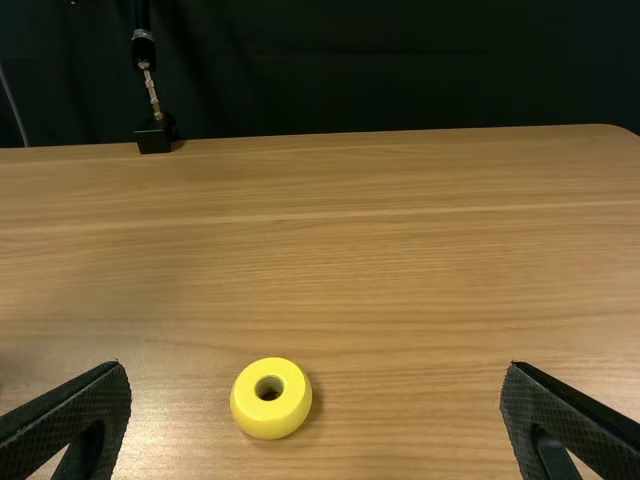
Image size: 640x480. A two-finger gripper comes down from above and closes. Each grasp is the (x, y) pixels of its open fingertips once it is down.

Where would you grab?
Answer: [[216, 419], [328, 391]]

